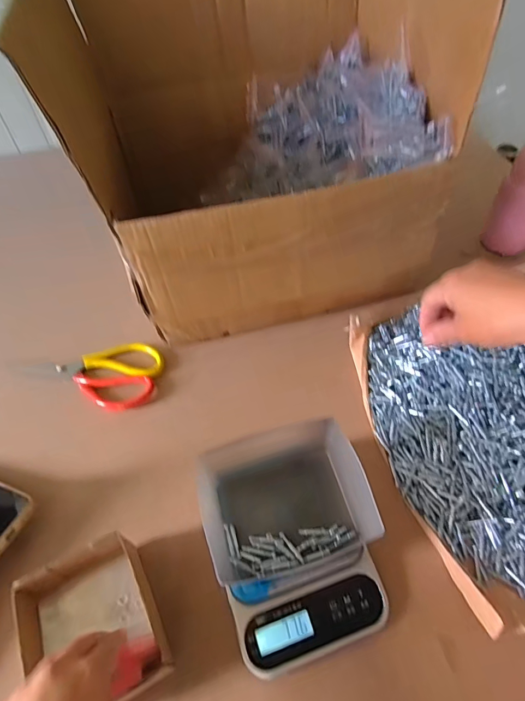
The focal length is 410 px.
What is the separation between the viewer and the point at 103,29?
0.594 m

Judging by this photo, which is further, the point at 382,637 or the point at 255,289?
the point at 255,289

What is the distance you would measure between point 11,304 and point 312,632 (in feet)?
2.257

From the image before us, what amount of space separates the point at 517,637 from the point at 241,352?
46.4cm

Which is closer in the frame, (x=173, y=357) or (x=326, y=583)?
(x=326, y=583)

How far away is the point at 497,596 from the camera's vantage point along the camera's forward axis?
39.2 centimetres

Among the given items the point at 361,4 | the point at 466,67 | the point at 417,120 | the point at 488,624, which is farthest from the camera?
the point at 361,4

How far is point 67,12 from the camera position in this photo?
56.2 cm

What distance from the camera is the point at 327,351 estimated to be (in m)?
0.623

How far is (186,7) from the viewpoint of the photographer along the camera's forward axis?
61.3 centimetres

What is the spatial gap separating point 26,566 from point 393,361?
49.2 centimetres

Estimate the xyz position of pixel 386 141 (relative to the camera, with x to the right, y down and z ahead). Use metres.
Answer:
(0.162, -0.269, 0.533)

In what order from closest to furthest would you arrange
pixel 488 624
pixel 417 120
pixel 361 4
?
pixel 488 624
pixel 417 120
pixel 361 4

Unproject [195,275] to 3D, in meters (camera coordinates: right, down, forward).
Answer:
(-0.081, -0.093, 0.522)

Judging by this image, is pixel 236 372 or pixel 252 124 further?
pixel 252 124

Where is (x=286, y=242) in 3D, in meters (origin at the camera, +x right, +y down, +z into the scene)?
(0.032, -0.132, 0.511)

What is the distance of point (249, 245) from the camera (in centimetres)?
50.4

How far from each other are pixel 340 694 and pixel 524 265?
2.254 feet

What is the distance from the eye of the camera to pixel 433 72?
526mm

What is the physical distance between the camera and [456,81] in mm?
491

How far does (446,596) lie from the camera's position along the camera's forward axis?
15.70 inches

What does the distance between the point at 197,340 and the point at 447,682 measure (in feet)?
1.614

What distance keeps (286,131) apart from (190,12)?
207 millimetres
